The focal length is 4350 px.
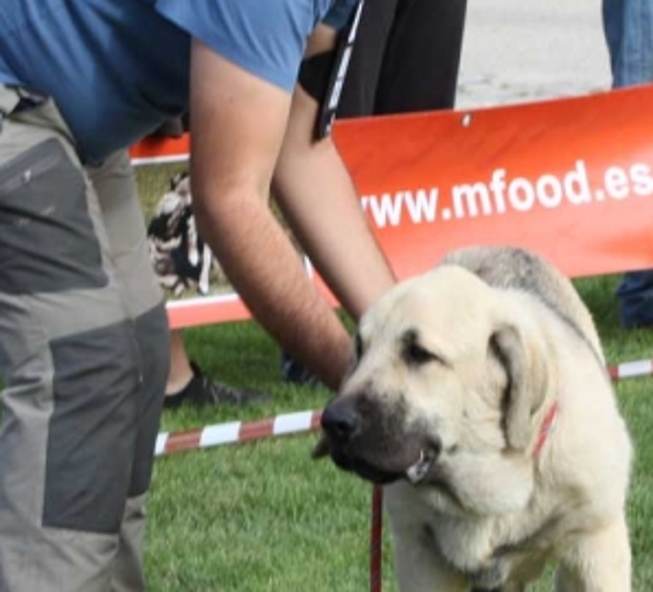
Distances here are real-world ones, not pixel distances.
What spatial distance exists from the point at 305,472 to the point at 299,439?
2.00ft

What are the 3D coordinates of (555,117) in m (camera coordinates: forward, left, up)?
(13.99, -0.74, 0.57)

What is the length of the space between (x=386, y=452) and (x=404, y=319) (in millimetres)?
319

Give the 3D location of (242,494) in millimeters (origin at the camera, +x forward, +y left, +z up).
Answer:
(11464, 222, -523)

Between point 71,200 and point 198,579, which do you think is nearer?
point 71,200

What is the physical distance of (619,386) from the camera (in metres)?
12.9

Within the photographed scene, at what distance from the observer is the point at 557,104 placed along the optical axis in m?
14.0

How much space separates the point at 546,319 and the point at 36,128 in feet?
3.51

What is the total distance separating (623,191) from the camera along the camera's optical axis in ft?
46.4

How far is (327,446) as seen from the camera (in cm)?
722

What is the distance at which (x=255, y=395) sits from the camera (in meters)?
13.2

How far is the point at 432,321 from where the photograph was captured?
7.34 m

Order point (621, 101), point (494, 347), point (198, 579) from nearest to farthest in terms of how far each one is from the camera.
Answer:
1. point (494, 347)
2. point (198, 579)
3. point (621, 101)

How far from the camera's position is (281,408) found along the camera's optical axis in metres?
13.0

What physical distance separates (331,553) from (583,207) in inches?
145

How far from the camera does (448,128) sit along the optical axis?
533 inches

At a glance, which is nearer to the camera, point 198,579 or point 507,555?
point 507,555

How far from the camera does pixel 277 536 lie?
1089 cm

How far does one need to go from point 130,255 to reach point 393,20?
5200 millimetres

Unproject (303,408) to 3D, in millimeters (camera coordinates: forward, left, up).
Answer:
(13006, 69, -337)

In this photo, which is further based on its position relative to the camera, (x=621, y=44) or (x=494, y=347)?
(x=621, y=44)

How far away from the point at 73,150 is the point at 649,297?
706 centimetres

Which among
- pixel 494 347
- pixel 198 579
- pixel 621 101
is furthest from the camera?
pixel 621 101
